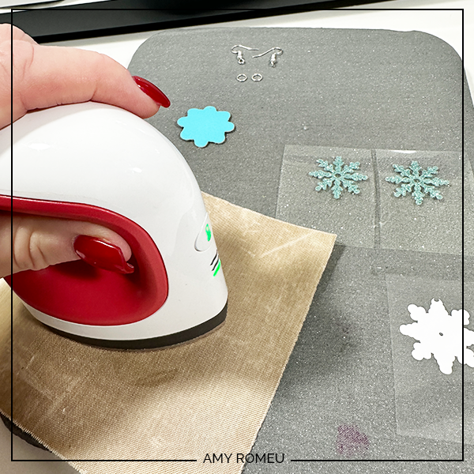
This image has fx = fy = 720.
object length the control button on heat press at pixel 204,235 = 1.6 centimeters
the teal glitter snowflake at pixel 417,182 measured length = 3.5 centimeters
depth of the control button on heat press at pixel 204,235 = 30.3 centimeters
